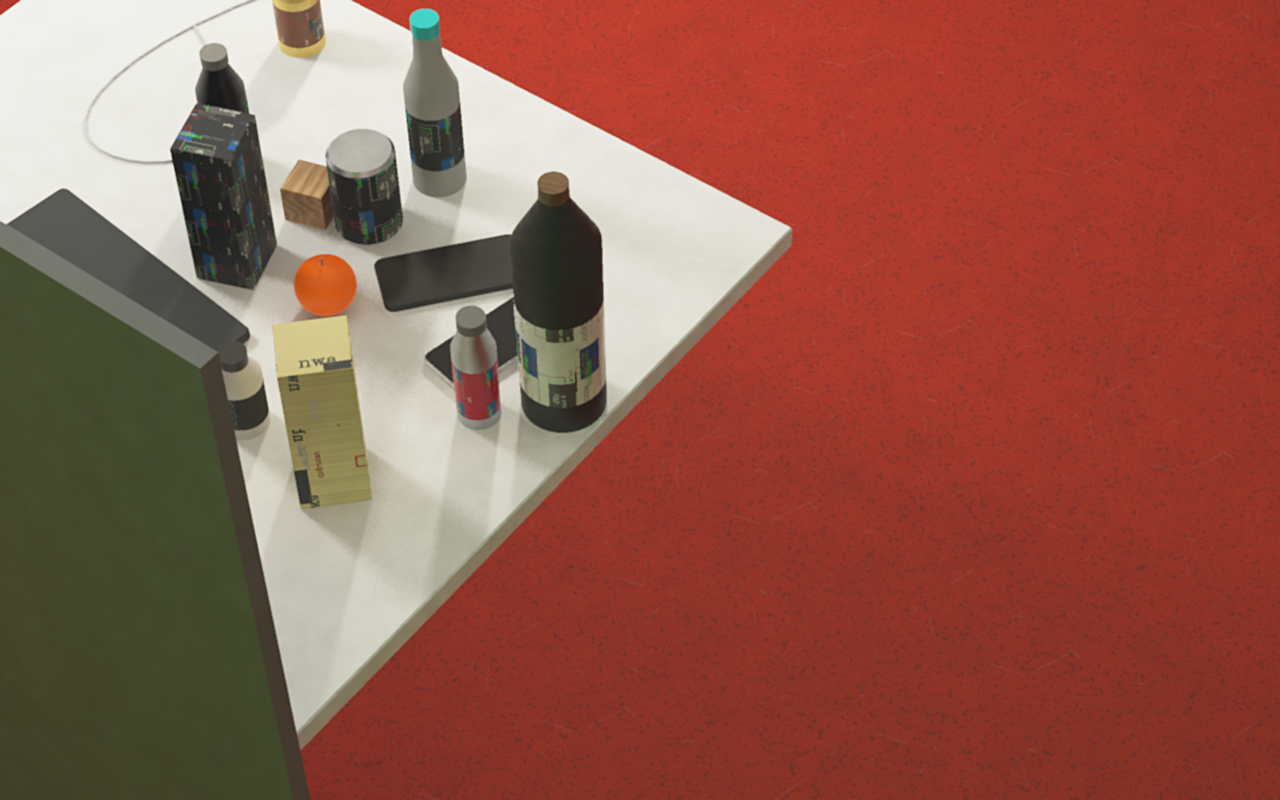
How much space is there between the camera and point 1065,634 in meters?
3.115

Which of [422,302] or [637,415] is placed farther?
[637,415]

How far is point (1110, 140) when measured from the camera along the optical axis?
367.6 cm

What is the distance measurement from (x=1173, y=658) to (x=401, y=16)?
1564 mm

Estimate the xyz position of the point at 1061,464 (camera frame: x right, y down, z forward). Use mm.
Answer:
(548, 84, 3288)

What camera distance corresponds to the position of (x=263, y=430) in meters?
2.549

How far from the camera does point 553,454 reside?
99.59 inches

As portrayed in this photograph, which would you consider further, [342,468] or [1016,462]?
[1016,462]

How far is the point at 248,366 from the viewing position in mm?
2491

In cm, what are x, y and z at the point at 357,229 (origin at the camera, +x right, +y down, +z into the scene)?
(-30.1, -18.2, 269.5)

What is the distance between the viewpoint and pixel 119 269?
2.682m

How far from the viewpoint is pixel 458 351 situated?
2472 mm

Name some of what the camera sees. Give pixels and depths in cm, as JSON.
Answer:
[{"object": "bottle", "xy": [244, 391], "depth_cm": 249.1}]

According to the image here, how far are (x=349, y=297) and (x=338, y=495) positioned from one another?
24.9 centimetres

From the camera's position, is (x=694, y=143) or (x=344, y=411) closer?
(x=344, y=411)

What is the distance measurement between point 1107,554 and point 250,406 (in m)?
1.207

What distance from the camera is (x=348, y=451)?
2431 mm

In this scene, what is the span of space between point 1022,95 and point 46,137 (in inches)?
60.51
